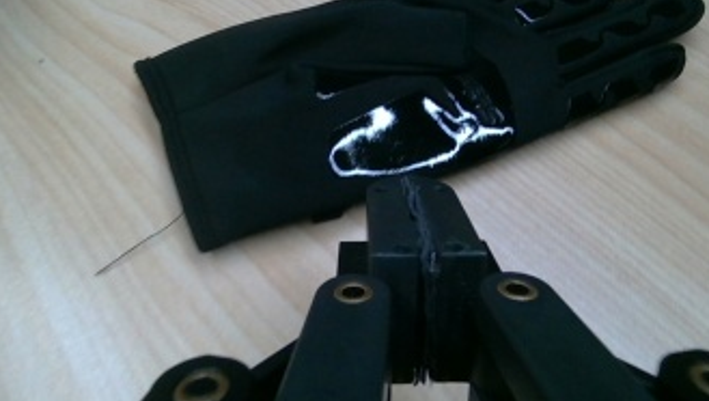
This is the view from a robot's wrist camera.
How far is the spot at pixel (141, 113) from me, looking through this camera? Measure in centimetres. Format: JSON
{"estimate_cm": 18.0}
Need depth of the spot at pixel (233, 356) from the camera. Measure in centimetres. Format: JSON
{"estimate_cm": 13.6}
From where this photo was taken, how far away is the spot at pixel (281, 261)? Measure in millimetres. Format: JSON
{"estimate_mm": 149}
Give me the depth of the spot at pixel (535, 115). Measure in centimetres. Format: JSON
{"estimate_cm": 16.1}
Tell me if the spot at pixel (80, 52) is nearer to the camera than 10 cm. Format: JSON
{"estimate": false}
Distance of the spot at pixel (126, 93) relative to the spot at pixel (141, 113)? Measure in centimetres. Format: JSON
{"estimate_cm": 1.3}
